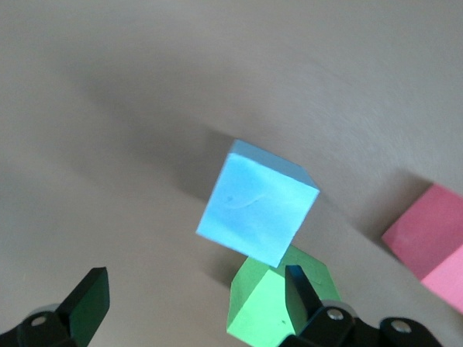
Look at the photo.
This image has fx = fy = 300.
Increasing the gripper's distance from the blue block at pixel (264, 195) requires a lateral move to the left.
The gripper lines up with the red-pink cube at pixel (426, 237) by moving to the right.
The side of the image the red-pink cube at pixel (426, 237) must move toward to reach the green block at pixel (258, 320) is the left.
The green block at pixel (258, 320) is the target; the vertical direction the blue block at pixel (264, 195) needs to travel in the image is down.
